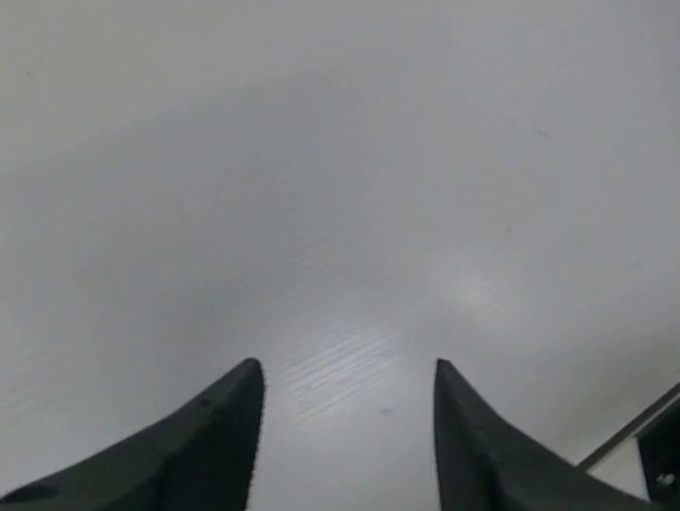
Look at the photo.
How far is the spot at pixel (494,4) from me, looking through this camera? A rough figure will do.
43 centimeters
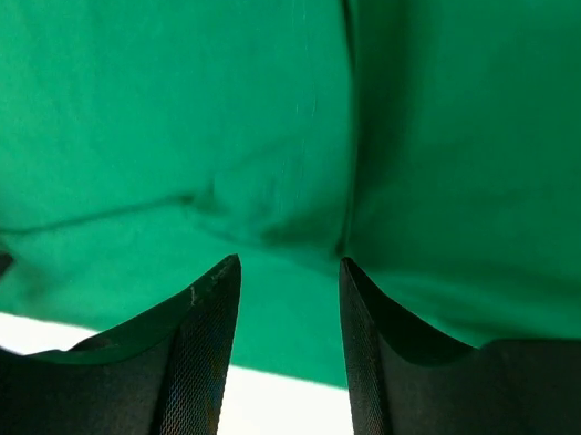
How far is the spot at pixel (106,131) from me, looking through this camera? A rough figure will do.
20 centimeters
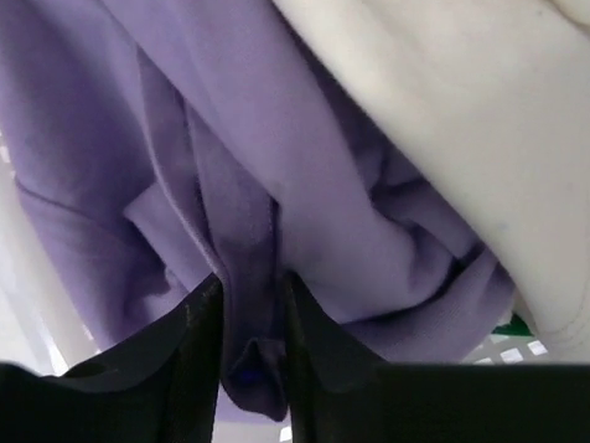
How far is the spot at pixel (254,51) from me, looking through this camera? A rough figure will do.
12 centimeters
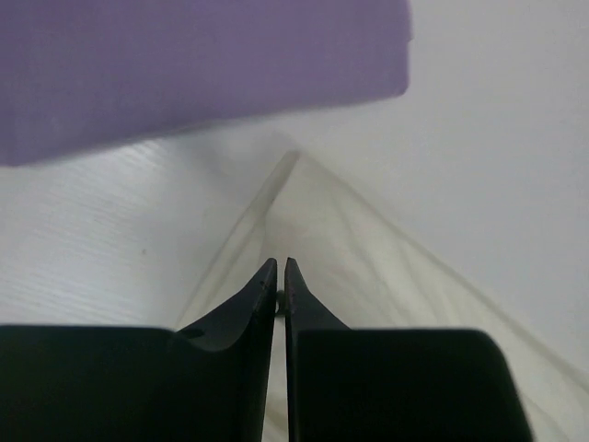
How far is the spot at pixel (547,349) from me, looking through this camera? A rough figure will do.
33 centimeters
